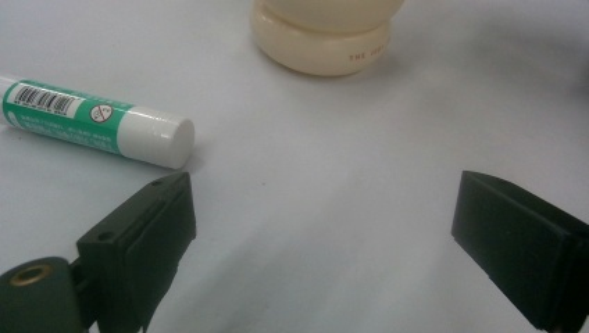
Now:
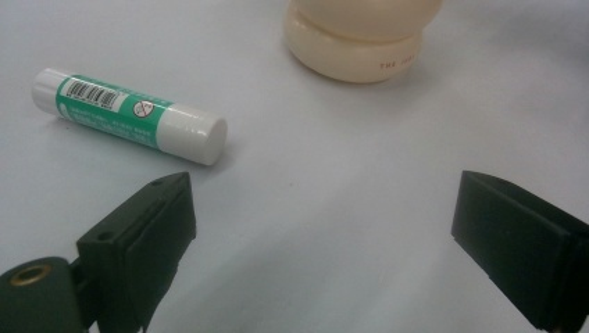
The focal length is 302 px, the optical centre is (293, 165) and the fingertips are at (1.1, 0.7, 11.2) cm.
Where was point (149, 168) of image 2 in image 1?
[112, 175]
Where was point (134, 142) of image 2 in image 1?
[94, 149]
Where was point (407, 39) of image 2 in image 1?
[376, 29]
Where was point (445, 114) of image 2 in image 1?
[418, 103]
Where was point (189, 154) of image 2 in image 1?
[154, 158]
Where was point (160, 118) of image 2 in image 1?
[120, 122]
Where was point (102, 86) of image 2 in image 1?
[54, 91]
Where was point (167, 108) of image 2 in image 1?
[127, 112]
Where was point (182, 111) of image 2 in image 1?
[144, 114]
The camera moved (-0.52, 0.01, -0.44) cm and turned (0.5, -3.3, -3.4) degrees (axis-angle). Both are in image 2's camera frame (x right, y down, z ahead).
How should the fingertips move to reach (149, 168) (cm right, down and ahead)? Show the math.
Match in image 1: (112, 175)
Lens distortion: small
Without the rotation = (112, 175) rotated by (-0.5, 3.3, 3.4) degrees = (135, 167)
Parallax in x = 135 - 149 = -14 px
Pixels from centre = 135 - 293 = -158 px
Depth = (focal length * move right - pixels from centre * move ahead) / parallax = (302 * (-0.52) - (-158) * (-0.44)) / (-14) = (-157.04 - 69.52) / (-14) = -226.56 / (-14) = 16.2 cm
Right of the camera = (x - centre x) * depth / focal length = (149 - 293) * 16.2 / 302 = -7.7 cm
Down from the camera = (y - centre y) * depth / focal length = (168 - 165) * 16.2 / 302 = 0.2 cm
From the fingertips = (right, down, depth) - fingertips = (-7.7, 0.2, 16.2) - (1.1, 0.7, 11.2) = (-8.8, -0.5, 5.0) cm
If I closed now, would that point be between the fingertips? no
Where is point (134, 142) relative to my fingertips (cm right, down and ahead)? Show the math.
Match in image 1: (94, 149)
Lens distortion: small
Without the rotation = (94, 149) rotated by (-0.5, 3.3, 3.4) degrees = (119, 141)
Parallax in x = 119 - 134 = -15 px
Pixels from centre = 119 - 293 = -174 px
Depth = (focal length * move right - pixels from centre * move ahead) / parallax = (302 * (-0.52) - (-174) * (-0.44)) / (-15) = (-157.04 - 76.56) / (-15) = -233.6 / (-15) = 15.6 cm
Right of the camera = (x - centre x) * depth / focal length = (134 - 293) * 15.6 / 302 = -8.2 cm
Down from the camera = (y - centre y) * depth / focal length = (142 - 165) * 15.6 / 302 = -1.2 cm
From the fingertips = (right, down, depth) - fingertips = (-8.2, -1.2, 15.6) - (1.1, 0.7, 11.2) = (-9.3, -1.9, 4.4) cm
If I closed now, would that point be between the fingertips? no
